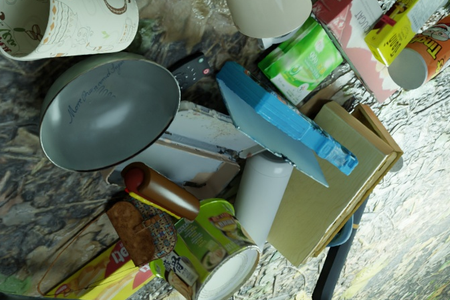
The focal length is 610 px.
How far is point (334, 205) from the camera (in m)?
0.921
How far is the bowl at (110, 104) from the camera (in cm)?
62.0
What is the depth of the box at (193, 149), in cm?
78.1
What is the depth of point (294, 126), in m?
0.769
